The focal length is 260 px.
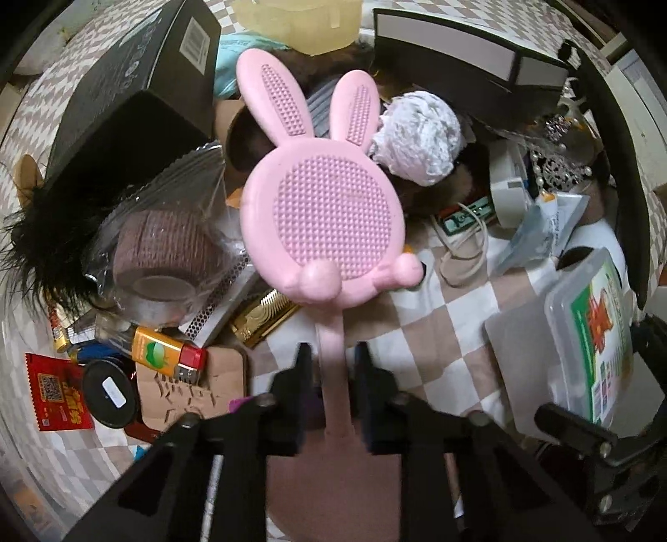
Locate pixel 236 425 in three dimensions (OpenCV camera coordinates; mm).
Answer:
(-28, 41, 63)

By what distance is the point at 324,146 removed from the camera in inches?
3.70

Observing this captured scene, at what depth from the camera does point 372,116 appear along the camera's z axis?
10.7cm

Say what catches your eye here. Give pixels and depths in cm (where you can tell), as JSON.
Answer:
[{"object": "black box", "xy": [134, 96]}, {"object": "pink bunny stand", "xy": [325, 217], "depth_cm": 9.4}, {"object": "checked cloth", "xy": [434, 334], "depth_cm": 15.3}, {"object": "orange lighter", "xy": [167, 348], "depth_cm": 12.3}, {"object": "white yarn ball", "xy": [421, 138]}]

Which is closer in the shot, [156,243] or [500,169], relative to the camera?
[156,243]

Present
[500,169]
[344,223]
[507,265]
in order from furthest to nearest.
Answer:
[507,265] > [500,169] > [344,223]

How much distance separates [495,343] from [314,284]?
0.471 ft

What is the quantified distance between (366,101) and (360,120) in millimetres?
15

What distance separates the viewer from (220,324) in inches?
5.17

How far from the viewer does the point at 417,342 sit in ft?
0.50

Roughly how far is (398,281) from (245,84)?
0.359 ft

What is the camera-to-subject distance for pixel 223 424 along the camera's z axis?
0.07 meters

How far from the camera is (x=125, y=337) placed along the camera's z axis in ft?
0.42

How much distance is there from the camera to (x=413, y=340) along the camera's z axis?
153mm

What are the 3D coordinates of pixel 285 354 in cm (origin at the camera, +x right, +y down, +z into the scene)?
(-2.6, 3.9, 14.1)

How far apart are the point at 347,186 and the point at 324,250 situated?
0.094 feet

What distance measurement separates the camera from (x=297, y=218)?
0.09 meters

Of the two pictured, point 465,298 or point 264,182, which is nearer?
point 264,182
